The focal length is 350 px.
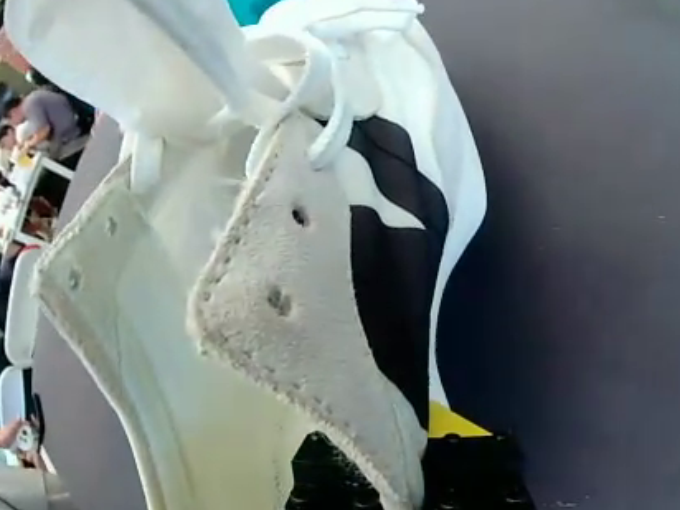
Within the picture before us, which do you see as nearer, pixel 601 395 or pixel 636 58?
pixel 601 395

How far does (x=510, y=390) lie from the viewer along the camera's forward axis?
0.461ft

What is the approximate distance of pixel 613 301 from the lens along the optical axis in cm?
12.8

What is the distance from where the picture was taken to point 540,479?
0.391ft

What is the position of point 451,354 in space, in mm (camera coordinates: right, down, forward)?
(54, 49, 160)

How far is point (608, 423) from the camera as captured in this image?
0.112 metres

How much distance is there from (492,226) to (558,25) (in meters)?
0.182

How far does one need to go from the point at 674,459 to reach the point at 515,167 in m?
0.184

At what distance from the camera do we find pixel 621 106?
147 mm

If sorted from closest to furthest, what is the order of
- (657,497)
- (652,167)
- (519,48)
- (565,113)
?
(657,497)
(652,167)
(565,113)
(519,48)

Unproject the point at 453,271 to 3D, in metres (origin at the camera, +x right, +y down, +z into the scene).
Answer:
(0.058, 0.008, 0.172)

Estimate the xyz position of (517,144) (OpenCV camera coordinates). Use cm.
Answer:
(9.9, -6.5, 17.3)

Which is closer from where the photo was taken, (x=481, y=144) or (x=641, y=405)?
(x=641, y=405)

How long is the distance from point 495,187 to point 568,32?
0.503 ft

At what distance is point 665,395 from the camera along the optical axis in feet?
0.328

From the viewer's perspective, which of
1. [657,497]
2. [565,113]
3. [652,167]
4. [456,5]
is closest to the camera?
[657,497]

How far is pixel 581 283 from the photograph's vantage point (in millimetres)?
138

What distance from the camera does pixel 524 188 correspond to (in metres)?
0.165

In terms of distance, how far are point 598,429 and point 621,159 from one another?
0.148m

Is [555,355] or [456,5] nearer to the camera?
[555,355]

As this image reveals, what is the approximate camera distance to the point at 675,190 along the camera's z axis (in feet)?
0.397

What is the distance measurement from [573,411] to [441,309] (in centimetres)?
8.5

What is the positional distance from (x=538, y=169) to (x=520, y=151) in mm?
16
